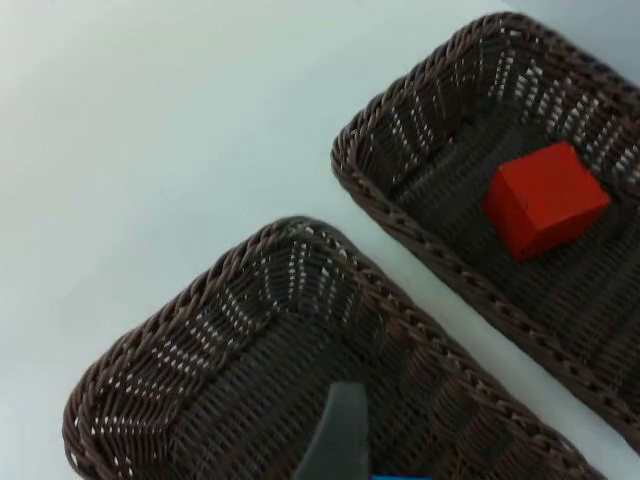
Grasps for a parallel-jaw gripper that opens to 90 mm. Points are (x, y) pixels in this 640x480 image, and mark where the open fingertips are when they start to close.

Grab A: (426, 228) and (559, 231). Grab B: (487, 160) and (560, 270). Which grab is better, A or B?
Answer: B

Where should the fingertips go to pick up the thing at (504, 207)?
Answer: [[474, 214], [607, 221]]

